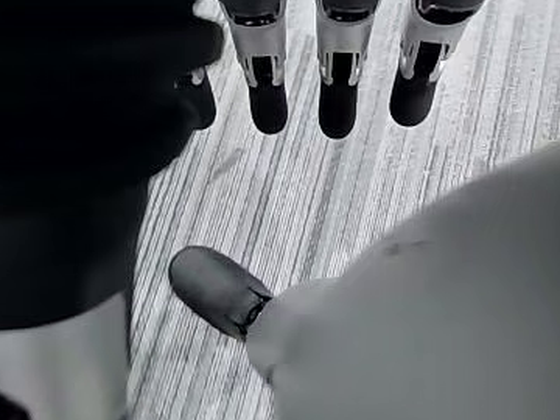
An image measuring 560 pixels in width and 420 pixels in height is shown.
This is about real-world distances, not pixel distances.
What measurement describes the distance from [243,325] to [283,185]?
16.3 centimetres

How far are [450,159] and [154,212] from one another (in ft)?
1.147

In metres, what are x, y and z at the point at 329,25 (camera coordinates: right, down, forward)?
(0.015, -0.055, 0.151)

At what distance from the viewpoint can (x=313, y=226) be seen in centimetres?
55.1

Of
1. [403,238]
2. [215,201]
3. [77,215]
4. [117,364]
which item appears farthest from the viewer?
[215,201]

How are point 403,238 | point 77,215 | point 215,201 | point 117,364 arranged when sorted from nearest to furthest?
1. point 77,215
2. point 117,364
3. point 403,238
4. point 215,201

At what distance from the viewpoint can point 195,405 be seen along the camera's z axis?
0.496 metres

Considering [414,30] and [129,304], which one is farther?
[414,30]

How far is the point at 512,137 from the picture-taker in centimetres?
60.4

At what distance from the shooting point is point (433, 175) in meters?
0.581

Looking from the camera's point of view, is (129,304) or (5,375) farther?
(129,304)

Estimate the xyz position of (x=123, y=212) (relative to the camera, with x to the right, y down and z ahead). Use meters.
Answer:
(-0.021, 0.000, 0.069)

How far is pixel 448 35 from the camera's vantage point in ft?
0.433

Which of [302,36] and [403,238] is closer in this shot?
[403,238]

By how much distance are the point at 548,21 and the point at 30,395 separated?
0.738 meters

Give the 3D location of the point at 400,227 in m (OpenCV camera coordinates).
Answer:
(0.035, 0.005, 0.139)

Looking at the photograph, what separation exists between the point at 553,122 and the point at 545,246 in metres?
0.608

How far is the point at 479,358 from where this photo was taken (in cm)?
10.1

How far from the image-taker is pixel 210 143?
556mm

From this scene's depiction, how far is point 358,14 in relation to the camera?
142 mm

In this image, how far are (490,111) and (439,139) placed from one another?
0.261 feet

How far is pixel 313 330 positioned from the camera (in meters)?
0.126

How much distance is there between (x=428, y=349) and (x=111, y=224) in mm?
77
